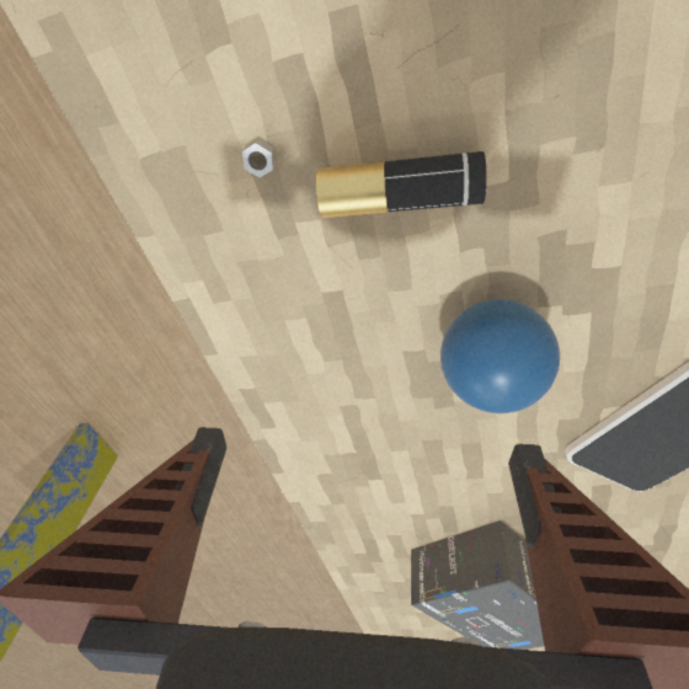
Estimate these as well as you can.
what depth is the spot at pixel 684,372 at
25.7 centimetres

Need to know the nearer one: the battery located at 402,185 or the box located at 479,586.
the battery

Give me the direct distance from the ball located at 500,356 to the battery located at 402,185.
8.5 centimetres

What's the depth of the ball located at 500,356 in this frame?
20.7 centimetres

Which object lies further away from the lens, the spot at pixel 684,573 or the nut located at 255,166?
the spot at pixel 684,573

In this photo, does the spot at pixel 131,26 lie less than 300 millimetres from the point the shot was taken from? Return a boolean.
true

